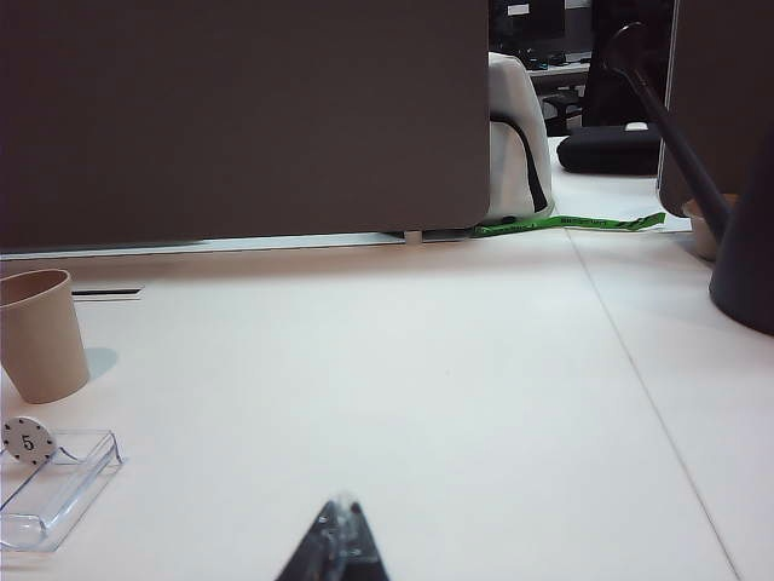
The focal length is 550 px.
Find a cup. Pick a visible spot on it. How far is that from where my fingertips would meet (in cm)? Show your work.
Where the fingertips would meet: at (342, 503), depth ≈ 9.6 cm
Cup: at (41, 345), depth ≈ 43.6 cm
Forward = object depth - fingertip depth = 43.6 - 9.6 = 34.0 cm
Right of the fingertips ≈ -26.9 cm
Down from the fingertips ≈ 0.8 cm
Straight-line distance = sqrt(forward^2 + right^2 + down^2) = sqrt(34.0^2 + (-26.9)^2 + 0.8^2) = 43.4 cm
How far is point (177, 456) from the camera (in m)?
0.378
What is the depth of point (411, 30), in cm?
60.7
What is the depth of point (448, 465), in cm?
34.7
